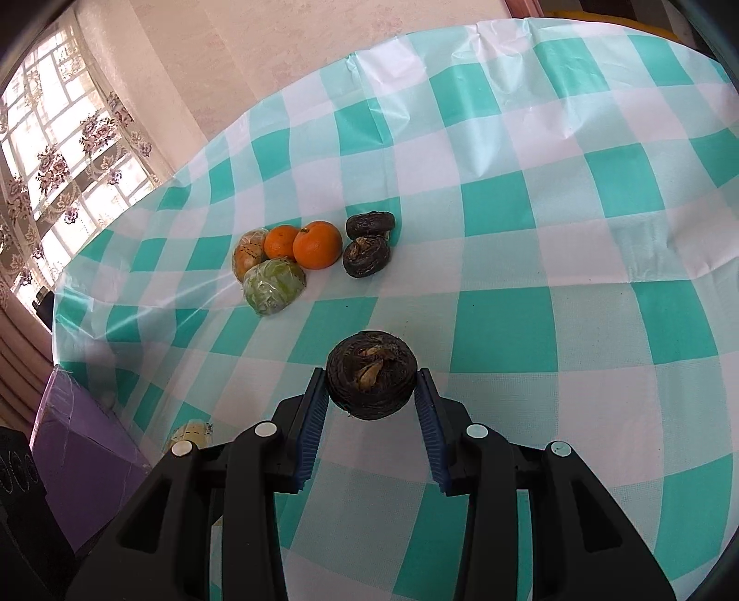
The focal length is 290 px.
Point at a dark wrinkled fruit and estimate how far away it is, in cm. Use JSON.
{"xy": [370, 368], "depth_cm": 11.1}
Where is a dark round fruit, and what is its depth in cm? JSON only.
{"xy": [375, 222], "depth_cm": 22.3}
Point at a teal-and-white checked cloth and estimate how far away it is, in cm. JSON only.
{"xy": [555, 169], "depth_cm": 17.1}
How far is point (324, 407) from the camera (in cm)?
11.0
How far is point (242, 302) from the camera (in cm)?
28.4
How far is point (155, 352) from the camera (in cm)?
30.3
